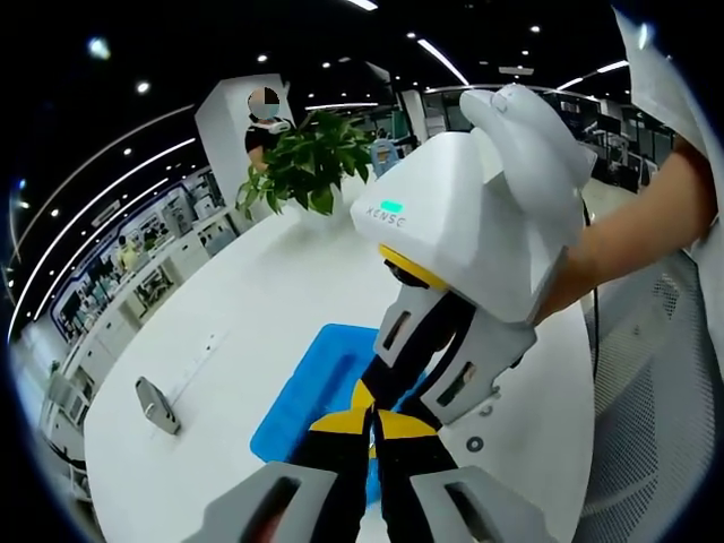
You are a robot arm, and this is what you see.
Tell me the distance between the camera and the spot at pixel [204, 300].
Measured from the camera, the spot at pixel [204, 300] is 55.8 centimetres away.
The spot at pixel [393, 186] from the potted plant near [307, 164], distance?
The distance of the spot at pixel [393, 186] from the potted plant near [307, 164] is about 50.0 centimetres.
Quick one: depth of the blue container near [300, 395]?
The blue container near [300, 395] has a depth from the camera of 23.0 centimetres.
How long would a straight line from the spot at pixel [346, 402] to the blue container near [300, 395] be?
Taking depth into account, the spot at pixel [346, 402] and the blue container near [300, 395] are 5.2 centimetres apart.
